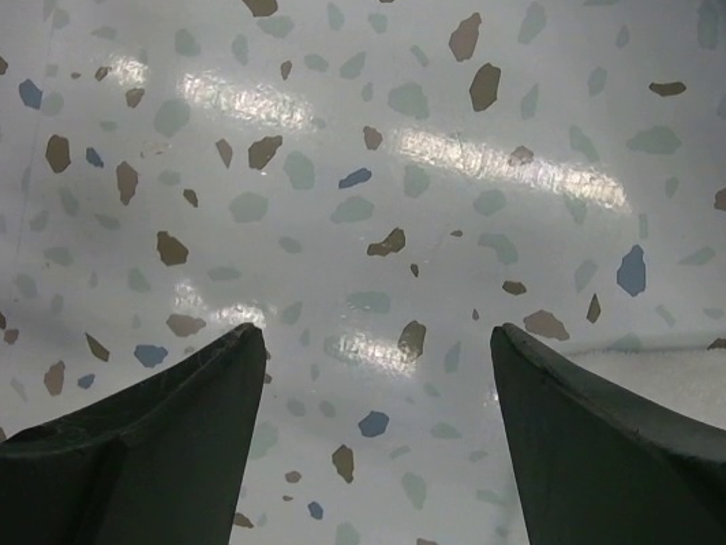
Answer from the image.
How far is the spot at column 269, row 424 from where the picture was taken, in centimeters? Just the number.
27.2
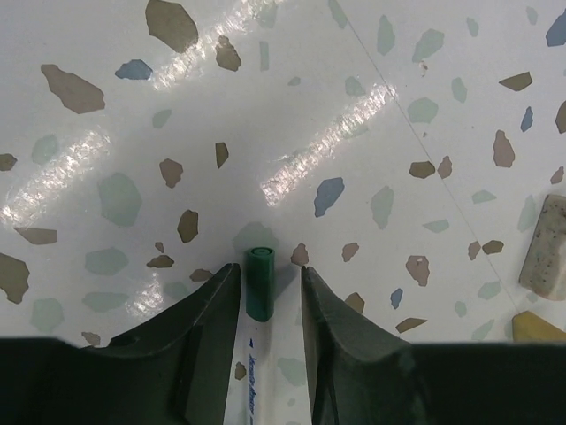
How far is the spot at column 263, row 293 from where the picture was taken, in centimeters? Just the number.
14.9
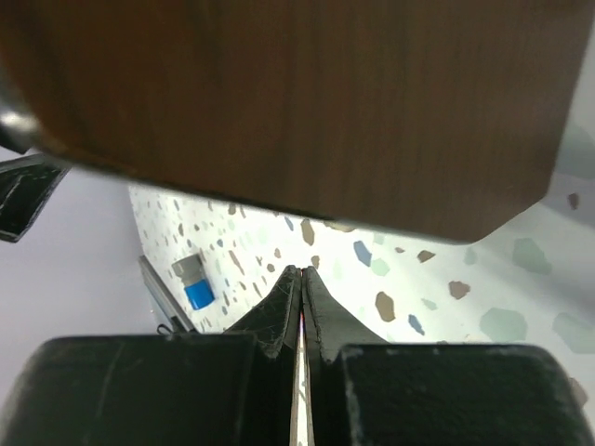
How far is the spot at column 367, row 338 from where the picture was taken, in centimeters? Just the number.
8.6
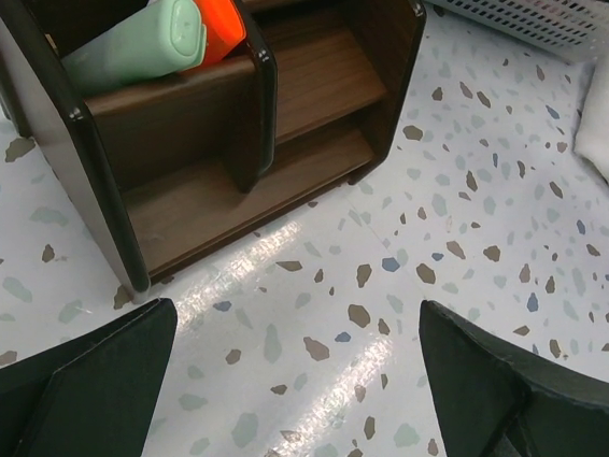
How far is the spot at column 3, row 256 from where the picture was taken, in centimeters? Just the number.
23.2
